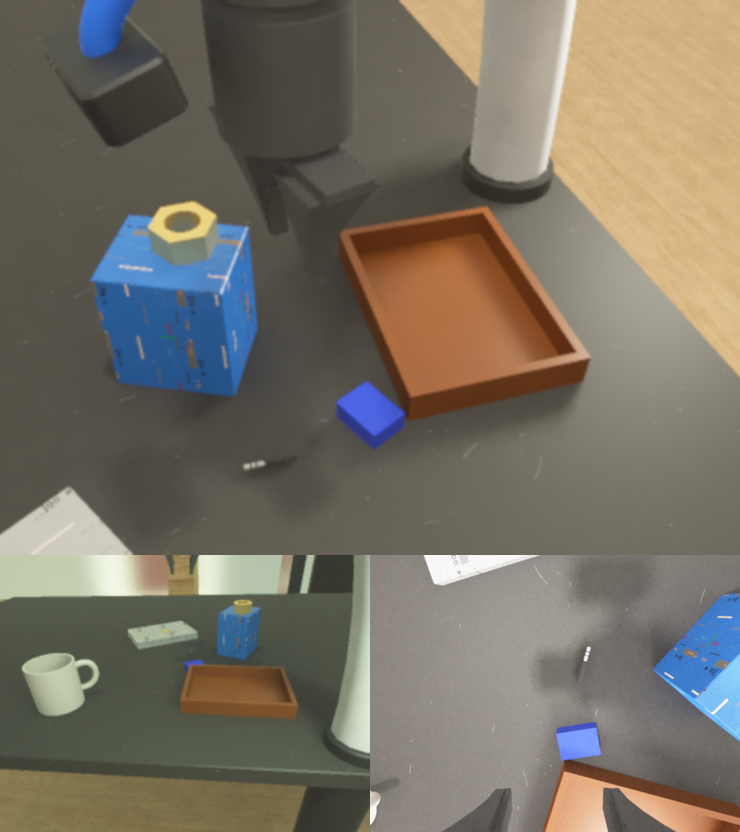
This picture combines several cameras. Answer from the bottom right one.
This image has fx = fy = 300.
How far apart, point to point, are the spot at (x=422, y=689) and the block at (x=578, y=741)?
6.3 in

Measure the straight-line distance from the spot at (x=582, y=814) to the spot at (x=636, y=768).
3.0 in

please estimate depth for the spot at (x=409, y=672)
11.7 in

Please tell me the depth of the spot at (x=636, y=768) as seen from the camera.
12.3 in

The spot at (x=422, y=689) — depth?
11.8 in

